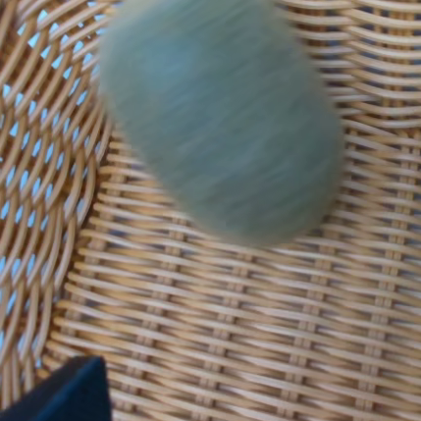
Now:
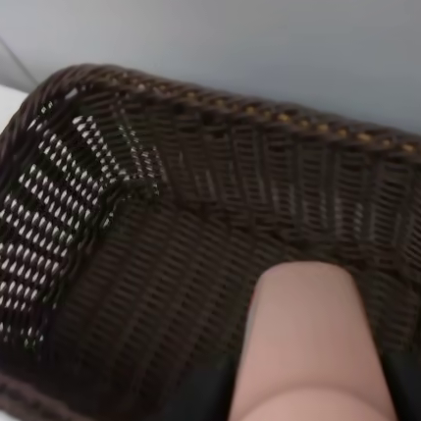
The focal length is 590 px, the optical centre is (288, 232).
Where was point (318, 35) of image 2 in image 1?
out of view
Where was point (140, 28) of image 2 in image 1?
out of view
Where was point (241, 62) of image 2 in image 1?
out of view
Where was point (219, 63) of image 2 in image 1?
out of view
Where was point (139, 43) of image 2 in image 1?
out of view
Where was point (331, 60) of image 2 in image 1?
out of view
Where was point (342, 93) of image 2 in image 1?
out of view
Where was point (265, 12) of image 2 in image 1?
out of view
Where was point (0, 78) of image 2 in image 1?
out of view
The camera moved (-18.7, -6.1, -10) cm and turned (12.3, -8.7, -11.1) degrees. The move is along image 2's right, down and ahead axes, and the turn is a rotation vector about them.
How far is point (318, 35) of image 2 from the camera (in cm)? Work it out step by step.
Match in image 1: out of view, so can't triangulate
Depth ≈ 34.7 cm
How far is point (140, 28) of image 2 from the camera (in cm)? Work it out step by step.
Match in image 1: out of view, so can't triangulate
Depth ≈ 42.3 cm
